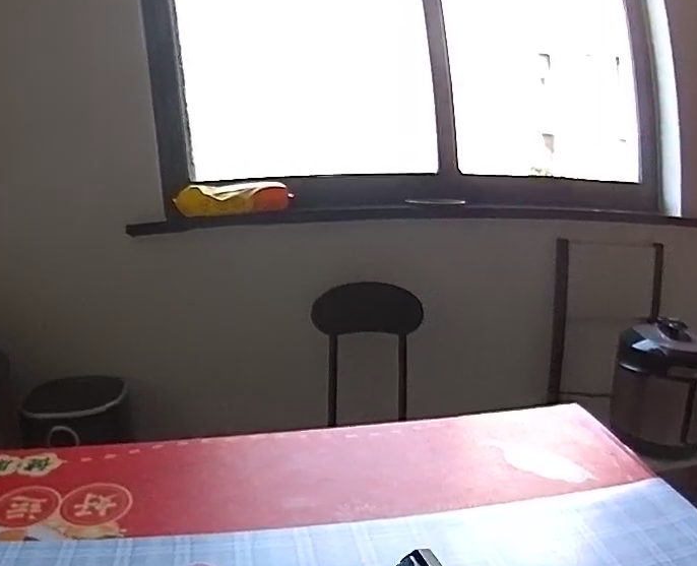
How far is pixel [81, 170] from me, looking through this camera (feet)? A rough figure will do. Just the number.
4
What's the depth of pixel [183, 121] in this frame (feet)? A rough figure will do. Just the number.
5
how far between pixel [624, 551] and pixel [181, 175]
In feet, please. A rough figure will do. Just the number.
4
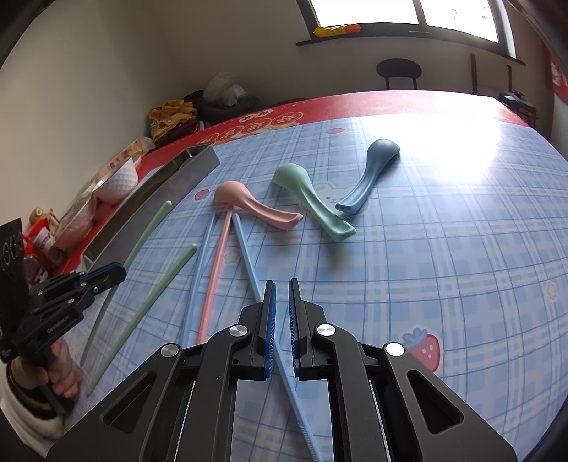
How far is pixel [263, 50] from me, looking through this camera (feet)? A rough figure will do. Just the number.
3
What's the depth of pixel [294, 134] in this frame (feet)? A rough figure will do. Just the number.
1
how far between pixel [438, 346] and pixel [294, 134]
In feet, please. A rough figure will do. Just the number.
1
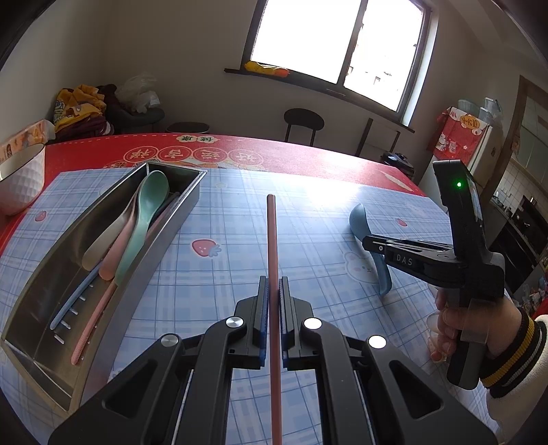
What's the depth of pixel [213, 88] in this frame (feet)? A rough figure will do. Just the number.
3
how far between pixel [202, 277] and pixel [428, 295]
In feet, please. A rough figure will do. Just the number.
1
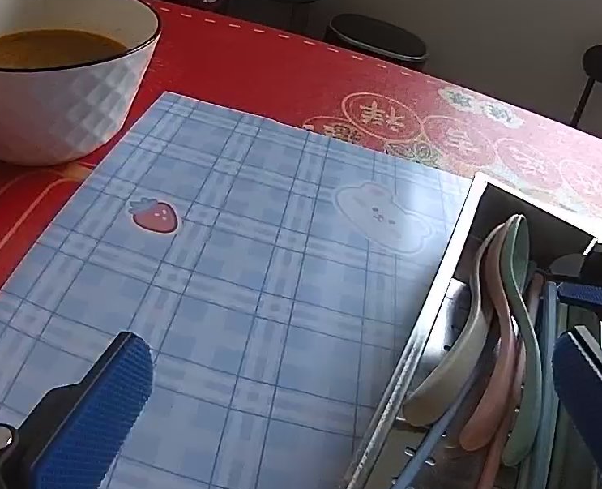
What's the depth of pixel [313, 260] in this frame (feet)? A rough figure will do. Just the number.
1
